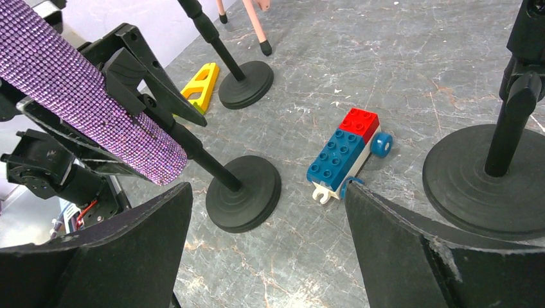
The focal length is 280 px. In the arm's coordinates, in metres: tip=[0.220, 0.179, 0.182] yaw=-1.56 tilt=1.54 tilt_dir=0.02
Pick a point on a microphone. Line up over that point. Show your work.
Microphone: pixel (44, 67)
Where the gripper would land: (341, 267)
Gap right in the picture ≈ -0.085 m
Gap up in the picture ≈ 0.042 m
Picture right, in the arm's axes = (cos(yaw), sin(yaw)) = (cos(-1.56), sin(-1.56)) = (0.011, -1.000)
Picture up, in the arm's axes = (-sin(yaw), cos(yaw)) = (1.000, 0.011)
Move = gap right × picture right + gap up × picture up = -0.085 × (0.011, -1.000) + 0.042 × (1.000, 0.011) = (0.041, 0.085) m
Goal = tip + move = (0.220, 0.179) + (0.041, 0.085) = (0.261, 0.264) m
Length of the move = √(0.041² + 0.085²) = 0.094 m
Lined up before the move (within 0.02 m)? 0.094 ≥ 0.02, so no
